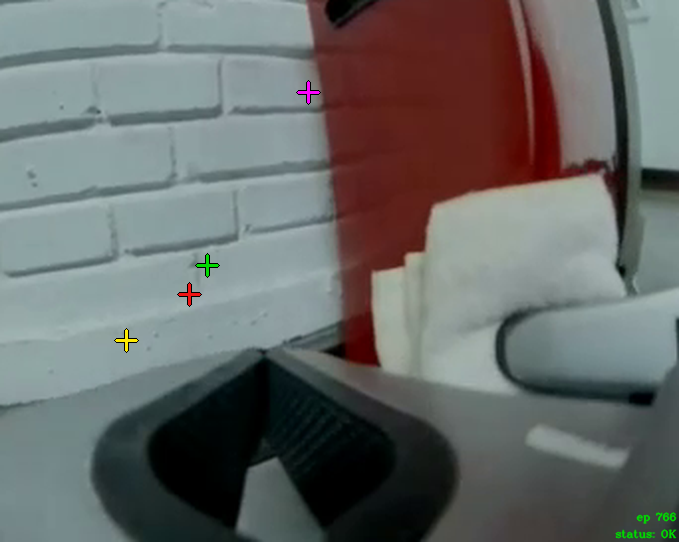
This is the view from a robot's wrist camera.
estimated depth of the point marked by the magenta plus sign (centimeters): 29
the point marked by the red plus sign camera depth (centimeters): 28
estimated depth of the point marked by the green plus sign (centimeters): 28
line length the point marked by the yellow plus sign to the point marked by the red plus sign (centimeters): 8
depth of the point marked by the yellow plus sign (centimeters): 26
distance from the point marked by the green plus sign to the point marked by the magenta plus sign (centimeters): 22
